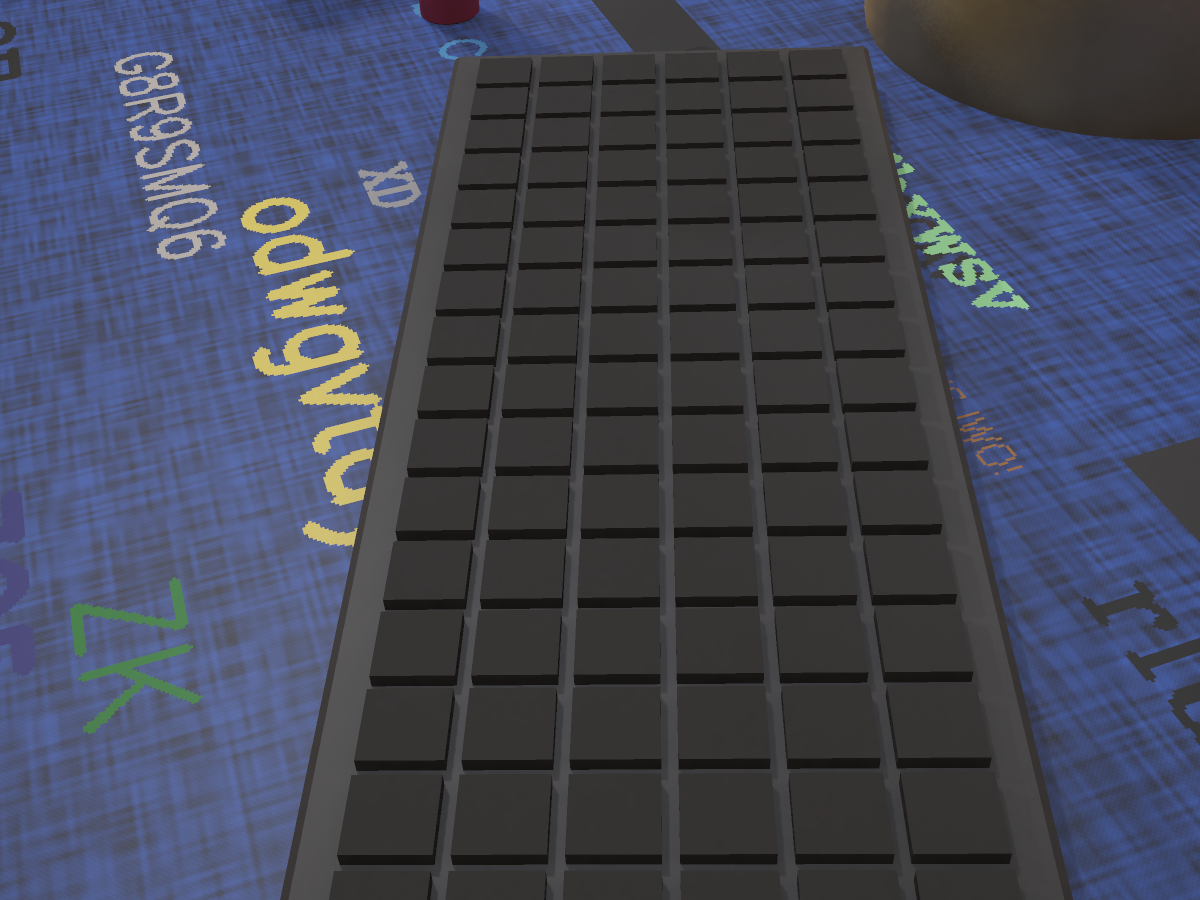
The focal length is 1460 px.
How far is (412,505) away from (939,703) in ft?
0.374

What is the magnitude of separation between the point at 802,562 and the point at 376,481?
0.307 feet

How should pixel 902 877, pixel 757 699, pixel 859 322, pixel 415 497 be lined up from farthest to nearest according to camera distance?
pixel 859 322 > pixel 415 497 > pixel 757 699 > pixel 902 877

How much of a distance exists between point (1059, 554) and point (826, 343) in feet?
0.240

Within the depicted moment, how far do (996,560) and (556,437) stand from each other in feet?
0.320

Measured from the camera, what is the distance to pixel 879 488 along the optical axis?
303 millimetres

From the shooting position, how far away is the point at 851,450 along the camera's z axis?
0.312m

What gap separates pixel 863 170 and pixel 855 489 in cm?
12.4

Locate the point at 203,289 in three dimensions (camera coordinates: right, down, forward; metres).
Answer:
(-0.107, -0.043, 0.396)

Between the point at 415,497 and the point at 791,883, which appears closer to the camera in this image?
the point at 791,883

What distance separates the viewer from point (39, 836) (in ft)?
0.881

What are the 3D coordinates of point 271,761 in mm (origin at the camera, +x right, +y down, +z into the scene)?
(-63, 59, 279)

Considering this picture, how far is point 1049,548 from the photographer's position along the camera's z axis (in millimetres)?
312

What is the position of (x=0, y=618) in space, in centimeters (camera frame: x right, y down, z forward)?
(-12.7, 3.6, 30.9)

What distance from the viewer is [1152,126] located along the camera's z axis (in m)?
0.430

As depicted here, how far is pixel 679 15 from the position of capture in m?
0.507

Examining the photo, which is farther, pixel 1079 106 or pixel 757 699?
pixel 1079 106

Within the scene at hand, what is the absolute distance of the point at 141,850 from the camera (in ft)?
0.871

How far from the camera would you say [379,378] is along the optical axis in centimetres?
36.4

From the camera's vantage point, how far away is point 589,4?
51.7 cm

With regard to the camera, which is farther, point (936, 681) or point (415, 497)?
point (415, 497)

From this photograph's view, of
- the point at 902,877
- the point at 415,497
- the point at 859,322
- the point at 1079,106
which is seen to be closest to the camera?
the point at 902,877

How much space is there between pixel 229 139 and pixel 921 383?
24.0cm
